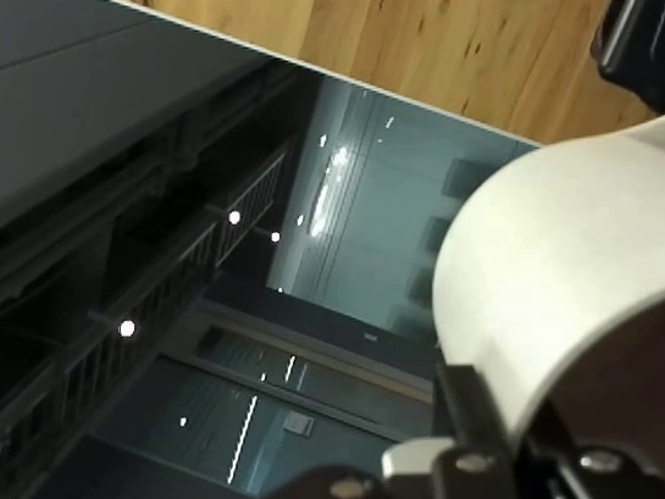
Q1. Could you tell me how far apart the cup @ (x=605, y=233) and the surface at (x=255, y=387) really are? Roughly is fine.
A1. 6.1 m.

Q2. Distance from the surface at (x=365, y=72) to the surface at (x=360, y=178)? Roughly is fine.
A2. 4.4 m.

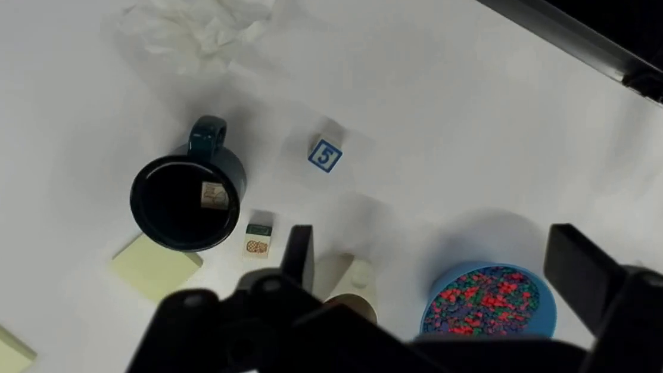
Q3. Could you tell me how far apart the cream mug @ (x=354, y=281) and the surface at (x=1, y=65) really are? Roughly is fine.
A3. 0.4 m.

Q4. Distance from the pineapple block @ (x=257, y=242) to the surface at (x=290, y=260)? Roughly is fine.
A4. 0.4 m.

